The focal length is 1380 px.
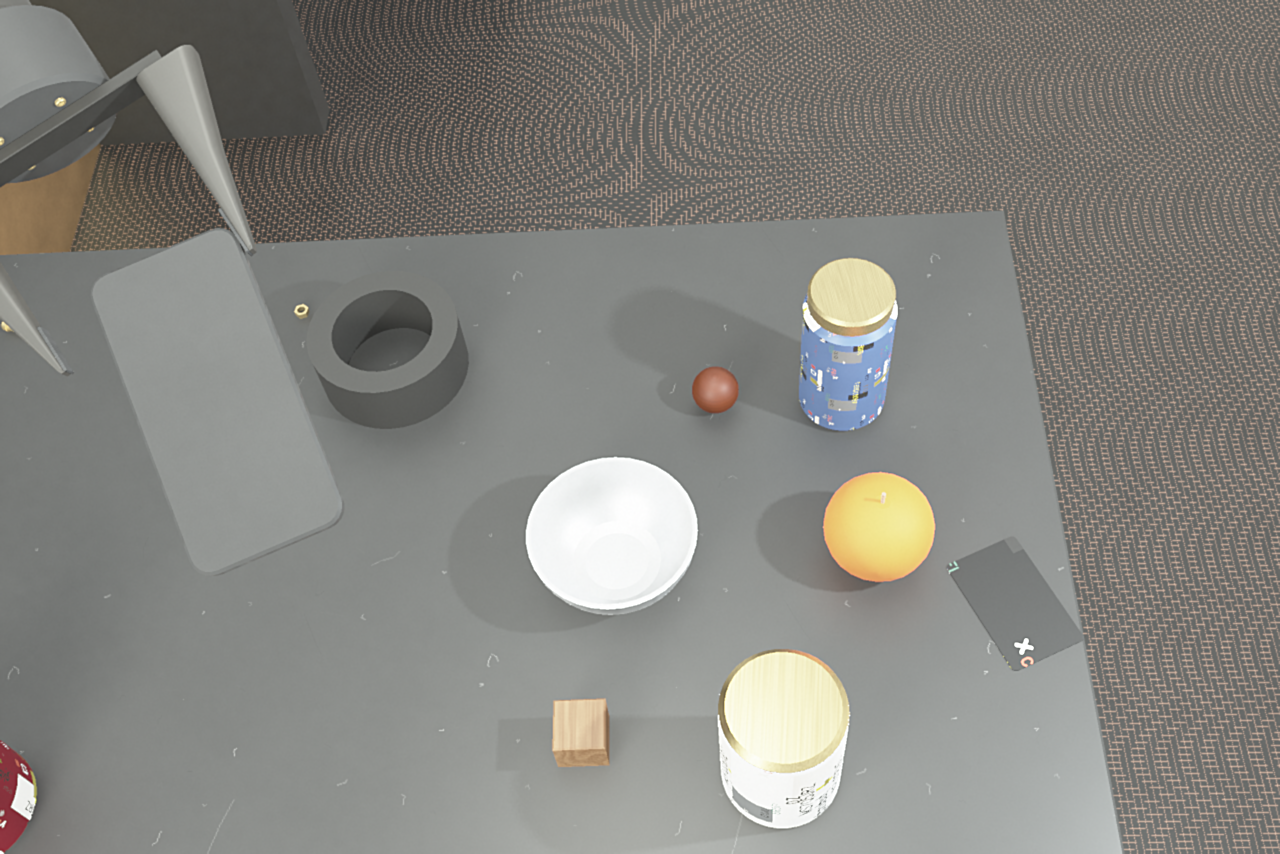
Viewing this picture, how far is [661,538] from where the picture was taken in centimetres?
95.5

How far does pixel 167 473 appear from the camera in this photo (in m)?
0.63

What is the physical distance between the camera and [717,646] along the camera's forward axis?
917 millimetres

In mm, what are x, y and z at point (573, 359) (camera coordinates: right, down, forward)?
(-51, -52, 1054)

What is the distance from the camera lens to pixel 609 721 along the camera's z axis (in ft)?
2.93

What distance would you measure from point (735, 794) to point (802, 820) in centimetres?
4.5

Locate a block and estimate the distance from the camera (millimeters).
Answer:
[581,732], 857 millimeters

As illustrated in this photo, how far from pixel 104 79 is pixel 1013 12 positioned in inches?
86.16

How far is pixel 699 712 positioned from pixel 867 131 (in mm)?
1702

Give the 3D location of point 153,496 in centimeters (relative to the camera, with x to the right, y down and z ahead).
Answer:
(-35.8, 5.1, 101.3)

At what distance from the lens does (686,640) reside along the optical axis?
921 mm

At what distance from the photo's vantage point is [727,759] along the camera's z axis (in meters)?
0.80

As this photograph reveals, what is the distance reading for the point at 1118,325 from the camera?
2.14 meters

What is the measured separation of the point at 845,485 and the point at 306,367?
1.417ft

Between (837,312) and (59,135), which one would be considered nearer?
(59,135)

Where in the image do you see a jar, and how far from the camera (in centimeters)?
(846, 343), 90.9 centimeters

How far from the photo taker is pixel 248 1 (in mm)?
2234

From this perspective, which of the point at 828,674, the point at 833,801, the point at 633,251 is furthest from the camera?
the point at 633,251

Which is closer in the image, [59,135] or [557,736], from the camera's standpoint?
[59,135]
